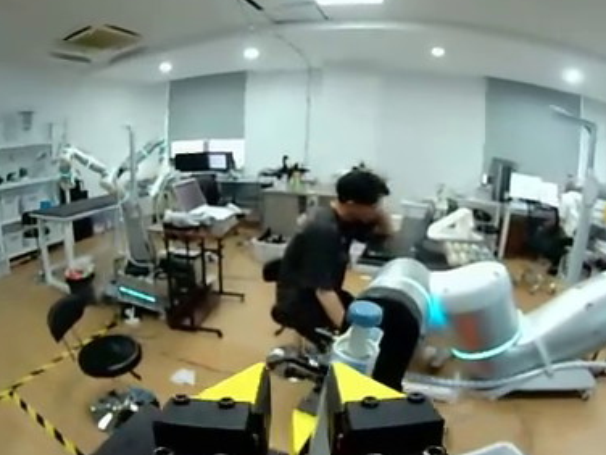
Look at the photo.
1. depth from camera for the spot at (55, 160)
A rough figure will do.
~3.7 m
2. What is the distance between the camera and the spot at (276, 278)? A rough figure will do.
~1.9 m
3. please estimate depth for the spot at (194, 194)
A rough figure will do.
~2.4 m
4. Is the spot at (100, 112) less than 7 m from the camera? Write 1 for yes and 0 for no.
1
